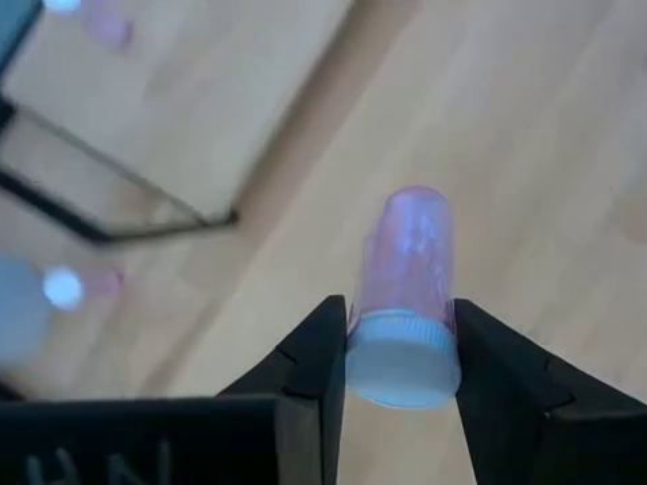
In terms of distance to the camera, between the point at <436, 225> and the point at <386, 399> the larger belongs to the point at <436, 225>.
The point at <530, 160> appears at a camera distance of 361 mm.
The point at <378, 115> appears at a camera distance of 373 mm.
